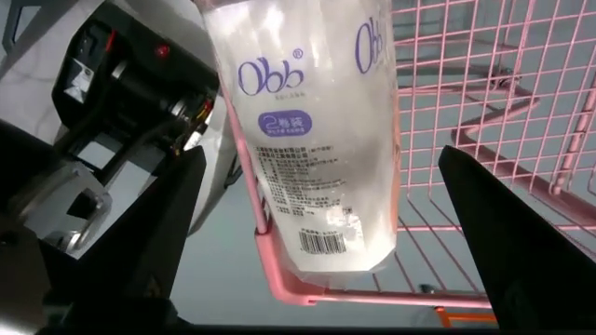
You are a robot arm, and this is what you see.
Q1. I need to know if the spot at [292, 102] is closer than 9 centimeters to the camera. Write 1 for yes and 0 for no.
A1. 0

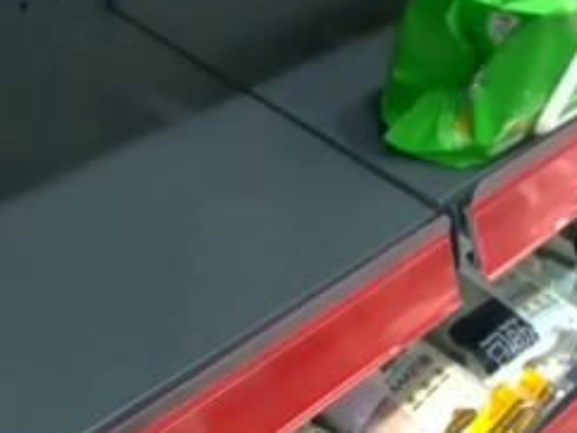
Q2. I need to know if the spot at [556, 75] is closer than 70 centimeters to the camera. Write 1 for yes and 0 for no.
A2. 1

